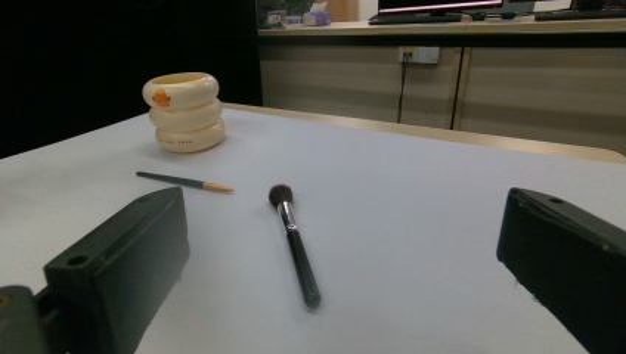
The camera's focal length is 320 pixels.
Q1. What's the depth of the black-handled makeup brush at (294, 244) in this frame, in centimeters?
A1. ~25.9 centimeters.

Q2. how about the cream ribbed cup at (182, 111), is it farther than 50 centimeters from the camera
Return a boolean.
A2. False

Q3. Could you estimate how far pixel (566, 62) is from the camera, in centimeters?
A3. ~121.3 centimeters.

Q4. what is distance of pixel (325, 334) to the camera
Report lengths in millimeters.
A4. ~198 millimeters.

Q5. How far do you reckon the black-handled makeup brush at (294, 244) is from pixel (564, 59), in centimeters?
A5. ~145.2 centimeters.

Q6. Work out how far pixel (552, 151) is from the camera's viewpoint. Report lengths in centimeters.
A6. ~44.5 centimeters.

